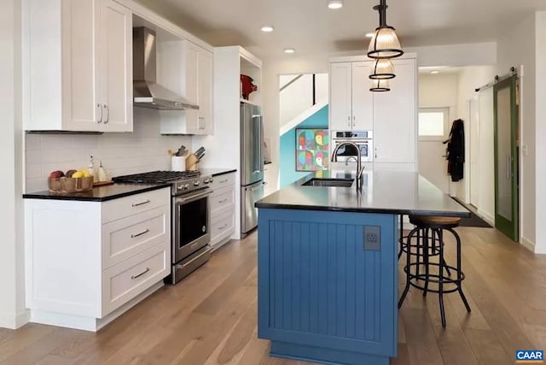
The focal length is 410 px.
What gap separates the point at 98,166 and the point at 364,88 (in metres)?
3.77

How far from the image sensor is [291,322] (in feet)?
7.63

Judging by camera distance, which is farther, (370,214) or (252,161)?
(252,161)

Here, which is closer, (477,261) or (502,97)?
(477,261)

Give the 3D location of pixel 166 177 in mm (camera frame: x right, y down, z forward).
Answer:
(-982, -47, 3812)

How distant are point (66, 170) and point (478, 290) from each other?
3.46 metres

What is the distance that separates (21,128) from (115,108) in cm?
74

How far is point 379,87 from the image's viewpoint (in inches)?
170

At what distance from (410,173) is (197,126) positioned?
7.97 feet

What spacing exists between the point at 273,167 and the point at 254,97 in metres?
1.38

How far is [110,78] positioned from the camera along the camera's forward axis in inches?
127

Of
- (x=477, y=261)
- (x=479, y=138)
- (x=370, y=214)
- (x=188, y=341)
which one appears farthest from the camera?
(x=479, y=138)

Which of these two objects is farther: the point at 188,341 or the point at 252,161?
the point at 252,161

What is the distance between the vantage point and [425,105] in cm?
892

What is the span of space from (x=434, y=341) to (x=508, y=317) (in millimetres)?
733

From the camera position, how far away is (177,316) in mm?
2945

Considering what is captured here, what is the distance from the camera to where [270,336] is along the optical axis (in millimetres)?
2352

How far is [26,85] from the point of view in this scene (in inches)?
108

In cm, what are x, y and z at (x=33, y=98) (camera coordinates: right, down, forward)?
(-159, -56, 275)

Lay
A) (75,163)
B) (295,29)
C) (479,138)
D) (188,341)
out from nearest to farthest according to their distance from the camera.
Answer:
(188,341) < (75,163) < (295,29) < (479,138)

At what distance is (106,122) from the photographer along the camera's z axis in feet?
10.5

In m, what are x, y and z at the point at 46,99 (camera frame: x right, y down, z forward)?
(-1.50, -0.55, 2.72)

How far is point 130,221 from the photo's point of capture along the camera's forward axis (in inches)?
116
